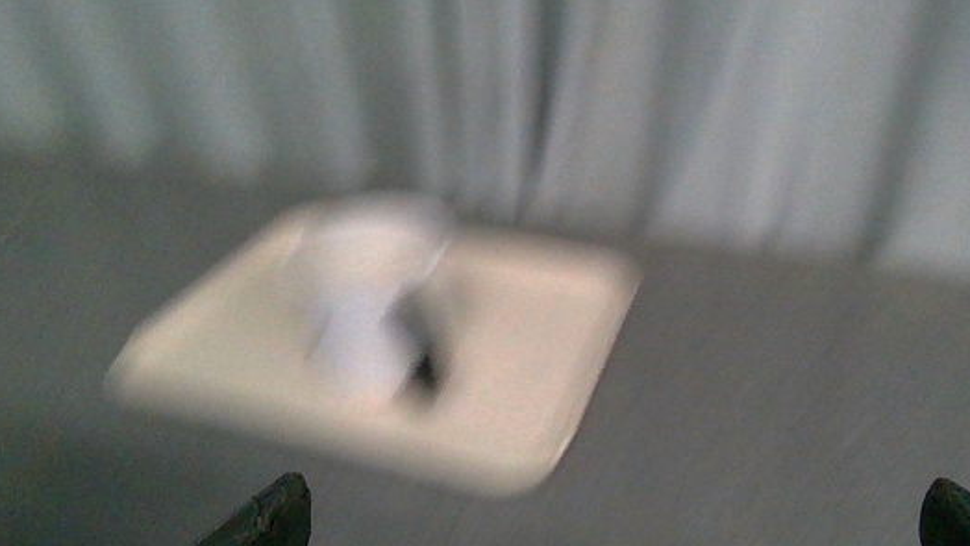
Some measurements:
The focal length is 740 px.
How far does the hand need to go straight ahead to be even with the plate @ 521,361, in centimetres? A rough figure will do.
27

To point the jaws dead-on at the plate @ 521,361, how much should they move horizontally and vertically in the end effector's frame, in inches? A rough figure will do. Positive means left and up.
(+1, -6)

